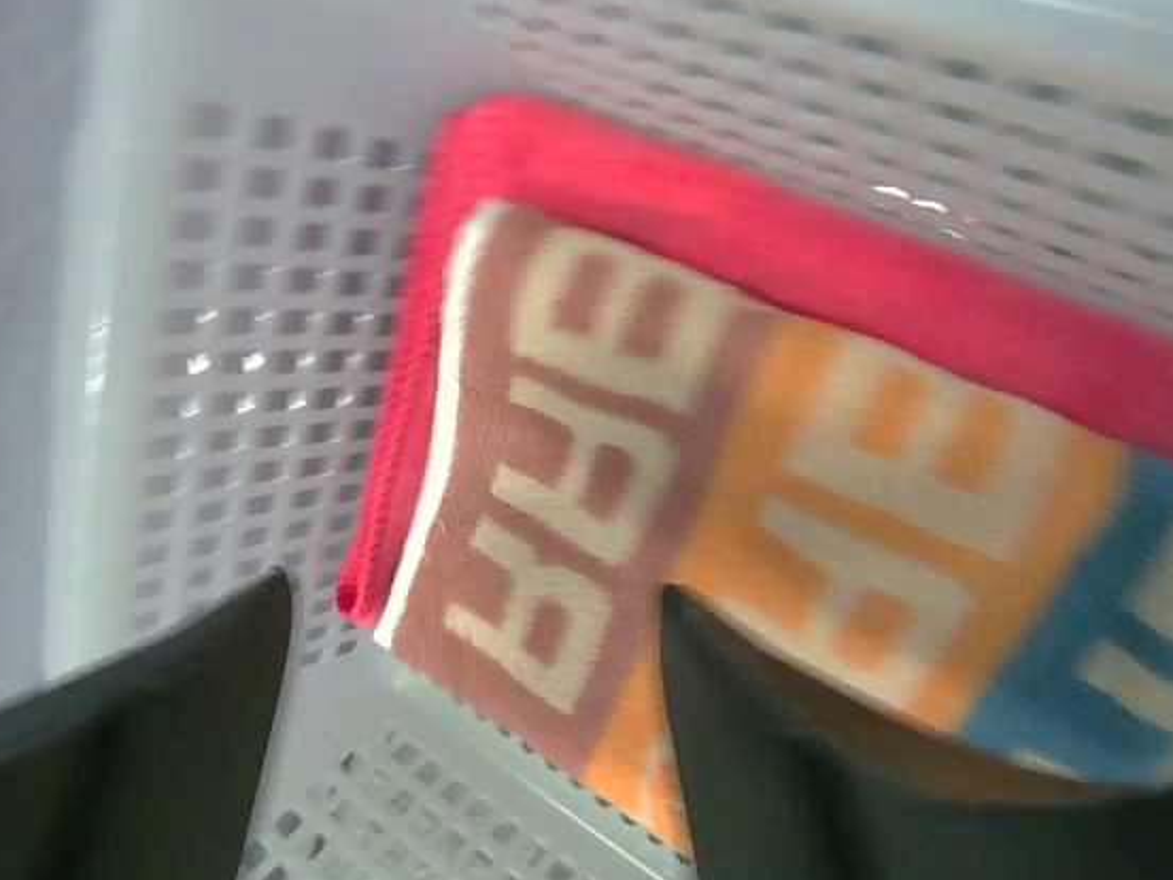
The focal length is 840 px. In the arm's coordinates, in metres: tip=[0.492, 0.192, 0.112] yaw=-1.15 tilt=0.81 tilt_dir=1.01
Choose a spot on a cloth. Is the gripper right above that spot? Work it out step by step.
Cloth: pixel (965, 557)
Where the gripper would land: (590, 533)
Gap right in the picture ≈ 0.076 m
Gap up in the picture ≈ 0.008 m (measured parallel to the ground, though from here the point appears below the landing spot)
Picture right, in the arm's axes = (cos(yaw), sin(yaw)) = (cos(-1.15), sin(-1.15)) = (0.408, -0.913)
Picture up, in the arm's axes = (-sin(yaw), cos(yaw)) = (0.913, 0.408)
Move = gap right * picture right + gap up * picture up = 0.076 * (0.408, -0.913) + 0.008 * (0.913, 0.408) = (0.038, -0.066) m
Goal = tip + move = (0.492, 0.192) + (0.038, -0.066) = (0.530, 0.126) m
Length of the move = sqrt(0.038^2 + (-0.066)^2) = 0.076 m
Lined up (within 0.02 m)? 0.076 >= 0.02, so no
